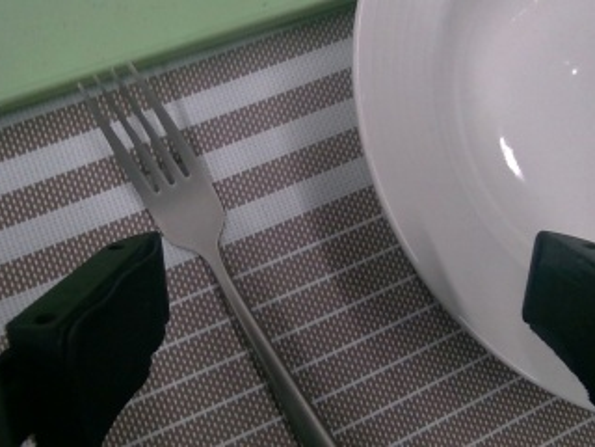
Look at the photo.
How far is the surface at (179, 75) beyond the surface at (584, 393) as seen from the camera? Give it in cm.
Answer: approx. 3.5 cm
the depth at the surface at (186, 19)? Give it in cm.
Answer: approx. 15.1 cm
does the surface at (581, 73) sit further than 23 cm away from the lens
Answer: no
From the camera, how far is the surface at (266, 243)? Give it in cm.
Answer: approx. 14.6 cm
Tell me the distance from the camera to the surface at (432, 116). Give it in cm.
Answer: approx. 12.8 cm
Camera distance of the surface at (528, 248)? Give it in cm.
Answer: approx. 14.1 cm
